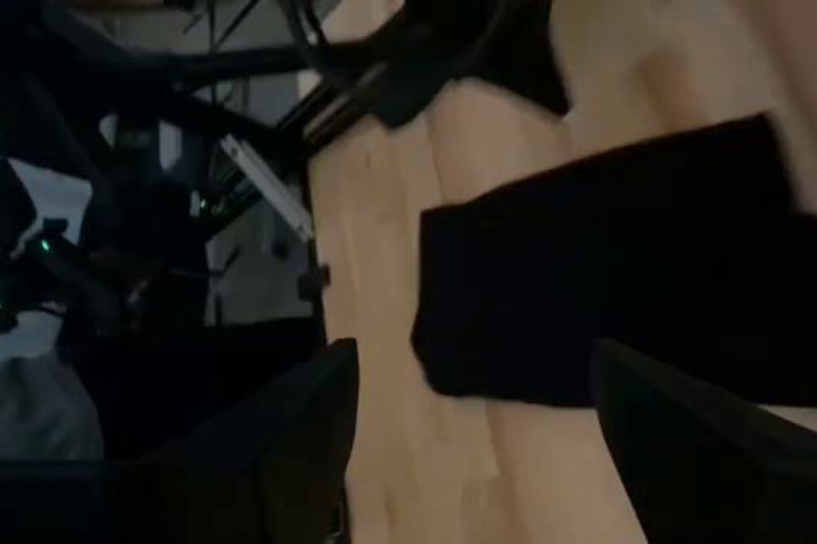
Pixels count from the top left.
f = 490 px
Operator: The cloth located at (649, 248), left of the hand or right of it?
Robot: right
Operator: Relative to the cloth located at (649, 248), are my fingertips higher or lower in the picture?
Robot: lower
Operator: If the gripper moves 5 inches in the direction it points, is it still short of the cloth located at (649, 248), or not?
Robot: yes
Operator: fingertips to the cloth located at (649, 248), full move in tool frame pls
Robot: 5.5 inches right, 1.8 inches down, 8.9 inches forward
